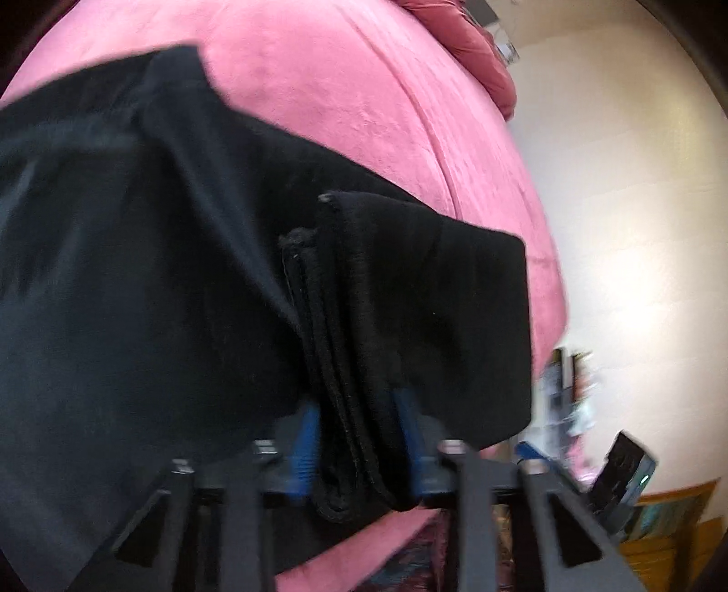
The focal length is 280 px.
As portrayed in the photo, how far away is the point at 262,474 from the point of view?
6.2 centimetres

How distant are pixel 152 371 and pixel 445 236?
0.150 meters

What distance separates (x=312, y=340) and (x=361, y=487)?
0.076 metres

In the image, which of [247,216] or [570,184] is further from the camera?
[570,184]

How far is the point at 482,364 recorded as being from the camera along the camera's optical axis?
17.0cm

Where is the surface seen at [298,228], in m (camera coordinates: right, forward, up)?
(-0.028, 0.119, 0.039)

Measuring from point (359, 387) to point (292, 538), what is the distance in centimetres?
8.1

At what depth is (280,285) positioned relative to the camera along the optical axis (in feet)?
0.361

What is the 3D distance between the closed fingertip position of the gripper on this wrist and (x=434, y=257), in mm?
76

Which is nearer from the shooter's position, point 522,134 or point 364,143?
point 364,143

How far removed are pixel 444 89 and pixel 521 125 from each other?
1674 millimetres

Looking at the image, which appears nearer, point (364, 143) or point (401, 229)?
point (401, 229)

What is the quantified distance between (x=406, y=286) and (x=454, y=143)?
297mm

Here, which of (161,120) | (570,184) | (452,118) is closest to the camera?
(161,120)

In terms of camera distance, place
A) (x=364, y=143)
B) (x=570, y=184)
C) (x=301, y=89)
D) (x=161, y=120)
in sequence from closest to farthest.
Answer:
(x=161, y=120) < (x=301, y=89) < (x=364, y=143) < (x=570, y=184)

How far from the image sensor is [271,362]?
4.27 inches

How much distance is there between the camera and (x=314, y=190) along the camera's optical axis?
0.127 m

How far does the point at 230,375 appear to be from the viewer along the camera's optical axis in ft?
0.317

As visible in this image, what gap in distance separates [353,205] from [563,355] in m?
1.716

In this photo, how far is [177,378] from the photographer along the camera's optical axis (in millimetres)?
82

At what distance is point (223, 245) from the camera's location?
9.6 centimetres

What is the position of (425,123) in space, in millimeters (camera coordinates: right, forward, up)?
(73, 250, 214)

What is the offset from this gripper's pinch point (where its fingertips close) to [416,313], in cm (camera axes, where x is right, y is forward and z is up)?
(2.8, 0.6, 3.6)

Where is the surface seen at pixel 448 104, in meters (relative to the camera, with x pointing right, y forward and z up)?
(0.149, 0.347, 0.352)

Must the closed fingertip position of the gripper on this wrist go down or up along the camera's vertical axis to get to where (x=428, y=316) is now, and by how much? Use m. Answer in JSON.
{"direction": "up", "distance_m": 0.034}

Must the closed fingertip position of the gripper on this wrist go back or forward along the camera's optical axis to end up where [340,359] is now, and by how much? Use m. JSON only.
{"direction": "back", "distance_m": 0.027}

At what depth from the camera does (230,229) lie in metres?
0.099
